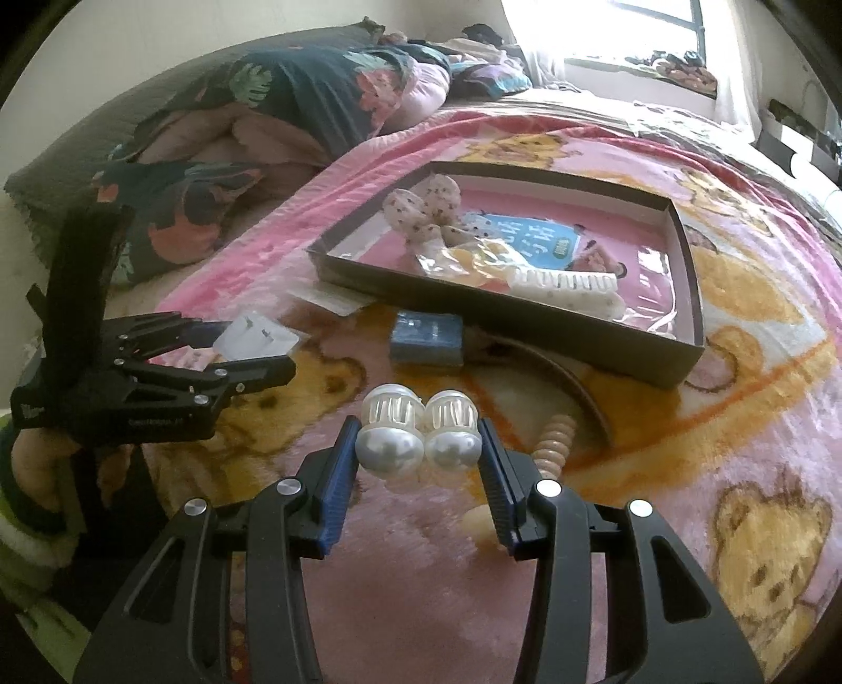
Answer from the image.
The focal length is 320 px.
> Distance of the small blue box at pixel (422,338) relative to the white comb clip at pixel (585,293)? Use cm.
Approximately 10.1 cm.
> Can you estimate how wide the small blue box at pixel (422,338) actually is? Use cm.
Probably around 4.1 cm.
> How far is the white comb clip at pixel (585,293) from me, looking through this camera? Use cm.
The camera is 16.9 cm from the white comb clip at pixel (585,293).
